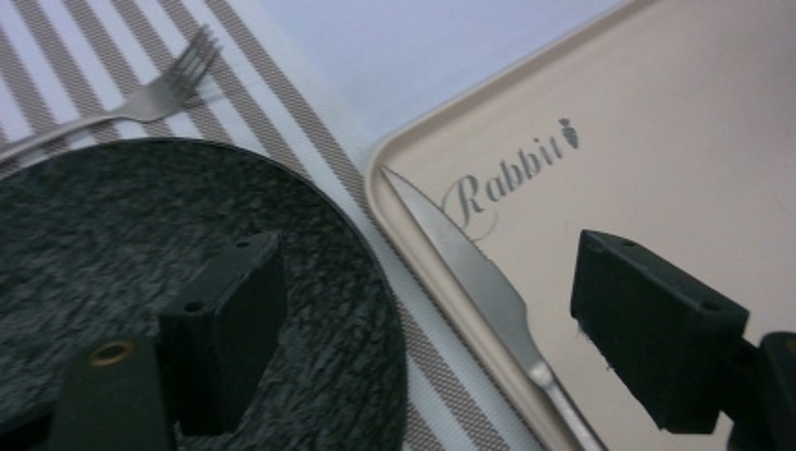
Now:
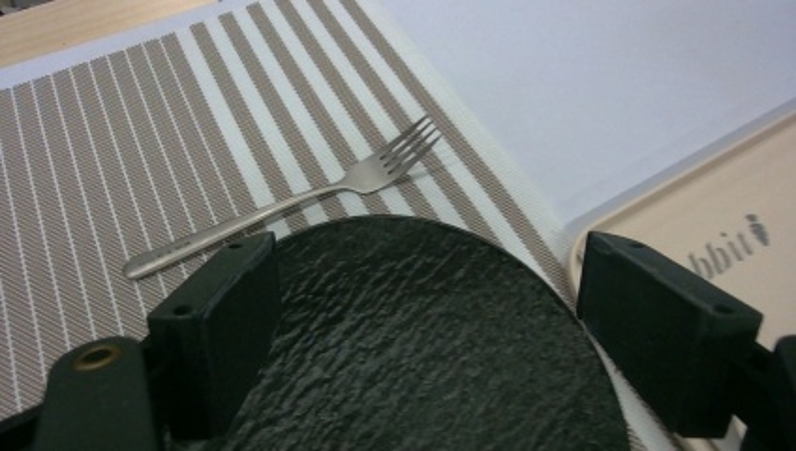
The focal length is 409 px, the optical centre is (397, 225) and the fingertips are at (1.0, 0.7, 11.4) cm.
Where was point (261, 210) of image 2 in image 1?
[14, 146]
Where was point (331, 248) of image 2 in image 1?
[83, 179]
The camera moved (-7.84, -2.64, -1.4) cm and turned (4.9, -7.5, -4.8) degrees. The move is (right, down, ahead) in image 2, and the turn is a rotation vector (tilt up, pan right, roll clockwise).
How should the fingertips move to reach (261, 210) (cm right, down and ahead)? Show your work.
Same point in image 1: (14, 146)
Lens distortion: small
With the camera's turn undone = (14, 146) rotated by (-4.9, 7.5, 4.8) degrees = (114, 162)
Shift in x = 114 - 261 = -147 px
Pixels from centre = 114 - 397 = -283 px
Depth = (focal length * move right - pixels from centre * move ahead) / shift = (409 * (-7.84) - (-283) * (-1.4)) / (-147) = (-3206.56 - 396.2) / (-147) = -3602.76 / (-147) = 24.5 cm
Right of the camera = (x - centre x) * depth / focal length = (261 - 397) * 24.5 / 409 = -8.1 cm
Down from the camera = (y - centre y) * depth / focal length = (210 - 225) * 24.5 / 409 = -0.9 cm
From the fingertips = (right, down, depth) - fingertips = (-8.1, -0.9, 24.5) - (1.0, 0.7, 11.4) = (-9.1, -1.6, 13.1) cm
Between the fingers? no
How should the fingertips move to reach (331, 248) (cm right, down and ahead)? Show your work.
Same point in image 1: (83, 179)
Lens distortion: small
With the camera's turn undone = (83, 179) rotated by (-4.9, 7.5, 4.8) degrees = (166, 195)
Shift in x = 166 - 331 = -165 px
Pixels from centre = 166 - 397 = -231 px
Depth = (focal length * move right - pixels from centre * move ahead) / shift = (409 * (-7.84) - (-231) * (-1.4)) / (-165) = (-3206.56 - 323.4) / (-165) = -3529.96 / (-165) = 21.4 cm
Right of the camera = (x - centre x) * depth / focal length = (331 - 397) * 21.4 / 409 = -3.5 cm
Down from the camera = (y - centre y) * depth / focal length = (248 - 225) * 21.4 / 409 = 1.2 cm
From the fingertips = (right, down, depth) - fingertips = (-3.5, 1.2, 21.4) - (1.0, 0.7, 11.4) = (-4.5, 0.5, 10.0) cm
Between the fingers? no
